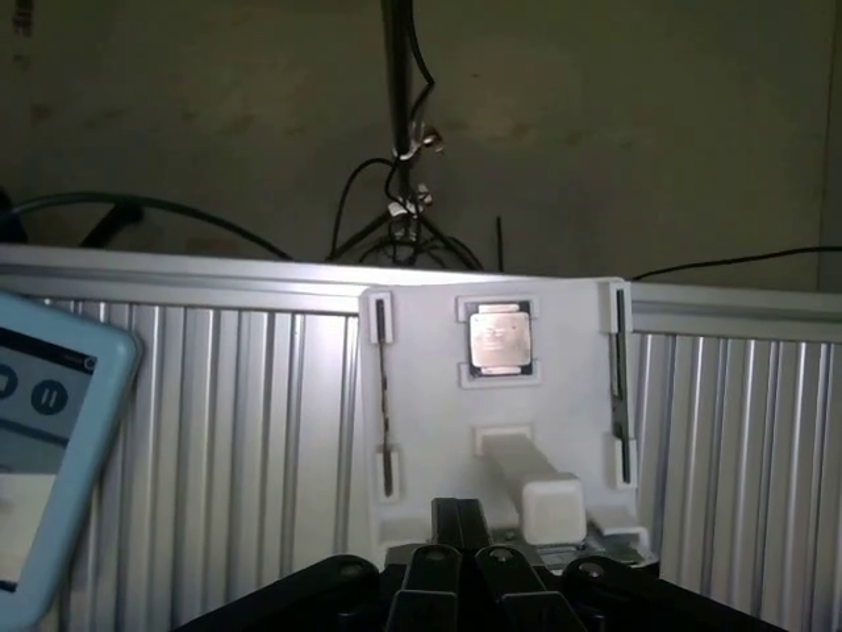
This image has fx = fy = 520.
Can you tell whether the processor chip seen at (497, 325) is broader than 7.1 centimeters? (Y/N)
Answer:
N.
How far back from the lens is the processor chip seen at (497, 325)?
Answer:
35.9 centimeters.
